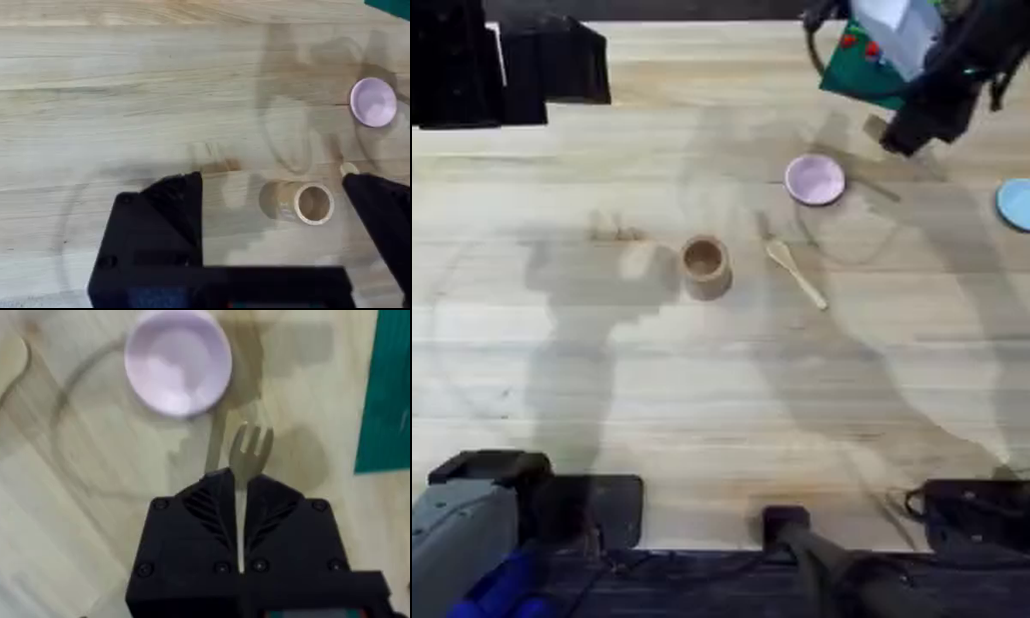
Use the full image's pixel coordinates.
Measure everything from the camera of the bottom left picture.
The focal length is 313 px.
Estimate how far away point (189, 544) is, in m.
0.14
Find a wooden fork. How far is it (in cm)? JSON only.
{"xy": [250, 449], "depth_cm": 19.5}
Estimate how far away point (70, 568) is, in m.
0.30
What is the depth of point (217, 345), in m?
0.24
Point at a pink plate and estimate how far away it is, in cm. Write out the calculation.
Location: (179, 361)
Endpoints: (124, 364), (232, 364)
Apparent size = 232 - 124 = 108 px
Physical size ≈ 8.0 cm
Depth = focal length * physical size / apparent size = 313 * 8.0 / 108 = 23.2 cm
